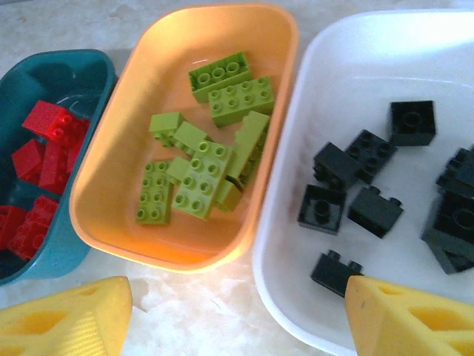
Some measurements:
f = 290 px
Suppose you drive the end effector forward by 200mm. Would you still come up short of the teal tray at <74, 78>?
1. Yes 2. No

1.

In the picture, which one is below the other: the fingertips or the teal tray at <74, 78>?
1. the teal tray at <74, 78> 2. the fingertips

2.

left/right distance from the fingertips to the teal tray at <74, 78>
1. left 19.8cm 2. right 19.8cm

1.

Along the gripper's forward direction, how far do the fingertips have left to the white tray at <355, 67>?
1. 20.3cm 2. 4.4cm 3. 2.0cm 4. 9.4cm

1.

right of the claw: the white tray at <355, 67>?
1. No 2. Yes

2.

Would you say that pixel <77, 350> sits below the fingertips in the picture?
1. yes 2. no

1.

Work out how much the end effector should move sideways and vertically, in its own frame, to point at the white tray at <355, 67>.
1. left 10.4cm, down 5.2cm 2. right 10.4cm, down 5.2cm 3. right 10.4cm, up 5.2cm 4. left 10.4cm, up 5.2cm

3.

